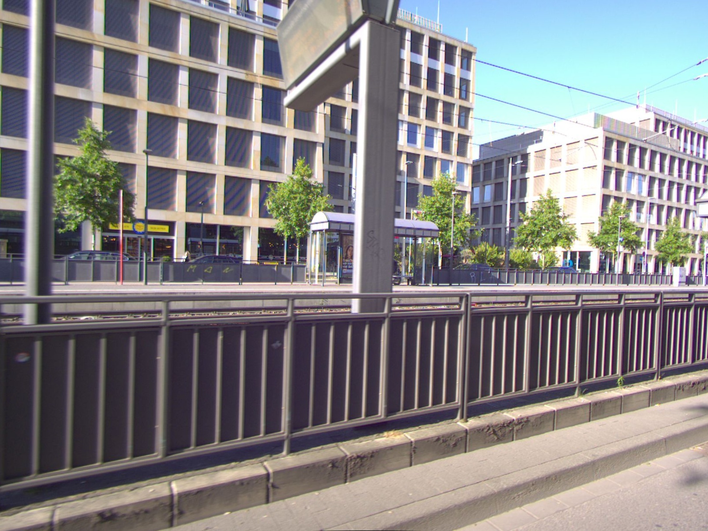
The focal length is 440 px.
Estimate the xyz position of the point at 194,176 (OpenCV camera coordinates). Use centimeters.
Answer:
(-1222, -651, 3389)

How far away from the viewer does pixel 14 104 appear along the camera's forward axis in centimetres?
212

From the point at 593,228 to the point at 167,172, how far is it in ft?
150

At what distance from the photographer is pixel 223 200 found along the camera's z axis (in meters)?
35.0

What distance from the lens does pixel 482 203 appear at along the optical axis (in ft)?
249

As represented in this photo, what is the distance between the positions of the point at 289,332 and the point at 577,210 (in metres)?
63.1

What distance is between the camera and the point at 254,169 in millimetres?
35632

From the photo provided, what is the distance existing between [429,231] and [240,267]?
27.7 ft

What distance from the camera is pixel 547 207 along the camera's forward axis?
42.3m

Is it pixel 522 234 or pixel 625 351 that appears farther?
pixel 522 234

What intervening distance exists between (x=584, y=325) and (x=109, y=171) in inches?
1025

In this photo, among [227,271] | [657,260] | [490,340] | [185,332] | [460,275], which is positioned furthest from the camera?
[657,260]

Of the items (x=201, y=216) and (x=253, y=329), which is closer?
(x=253, y=329)

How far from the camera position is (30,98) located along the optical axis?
217cm

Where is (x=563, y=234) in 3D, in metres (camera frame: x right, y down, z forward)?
(20.35, -2.89, 41.65)

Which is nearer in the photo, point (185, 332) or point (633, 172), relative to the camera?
point (185, 332)

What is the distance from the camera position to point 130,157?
3143cm

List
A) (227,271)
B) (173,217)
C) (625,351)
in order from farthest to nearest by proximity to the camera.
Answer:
1. (173,217)
2. (227,271)
3. (625,351)

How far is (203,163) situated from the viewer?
1329 inches

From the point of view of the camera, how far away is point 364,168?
10.0ft

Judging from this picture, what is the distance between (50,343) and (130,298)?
3.67 metres

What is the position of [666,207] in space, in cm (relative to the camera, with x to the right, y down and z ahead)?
(4903, -880, 6656)

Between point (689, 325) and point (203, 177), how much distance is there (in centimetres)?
3376
